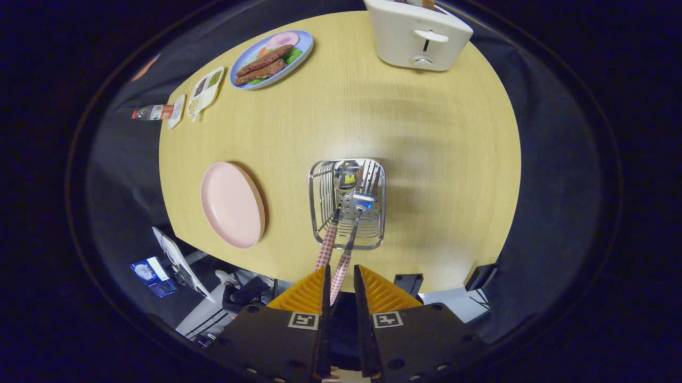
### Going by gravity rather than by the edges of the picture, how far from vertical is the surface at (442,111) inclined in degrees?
90 degrees.

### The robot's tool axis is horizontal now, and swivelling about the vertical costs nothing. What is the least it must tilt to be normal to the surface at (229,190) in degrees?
86 degrees.

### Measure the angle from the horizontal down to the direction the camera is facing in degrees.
73 degrees.

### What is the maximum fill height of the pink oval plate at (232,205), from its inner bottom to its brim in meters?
0.022 m.

